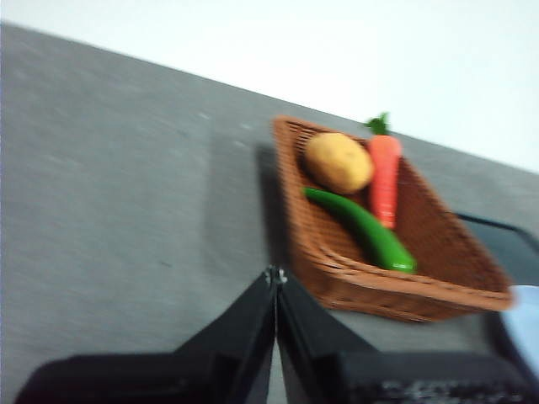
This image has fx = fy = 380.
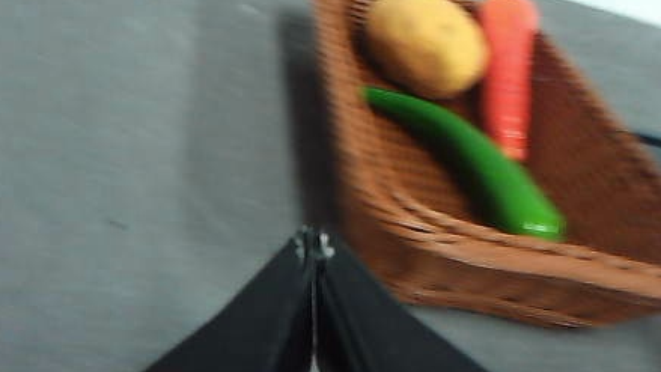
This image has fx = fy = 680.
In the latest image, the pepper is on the right.
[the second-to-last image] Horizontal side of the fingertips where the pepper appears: right
